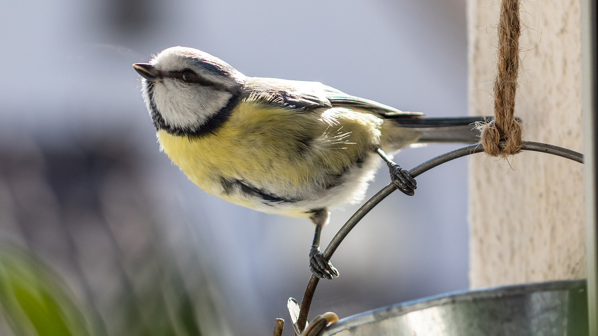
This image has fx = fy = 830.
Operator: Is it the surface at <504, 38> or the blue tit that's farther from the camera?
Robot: The blue tit.
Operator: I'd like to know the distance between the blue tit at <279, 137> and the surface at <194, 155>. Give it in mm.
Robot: ~26 millimetres.
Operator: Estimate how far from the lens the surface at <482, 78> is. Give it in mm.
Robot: ~278 millimetres.
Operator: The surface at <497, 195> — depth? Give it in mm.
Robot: ~277 millimetres.
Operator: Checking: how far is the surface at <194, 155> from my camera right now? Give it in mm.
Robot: ~240 millimetres.
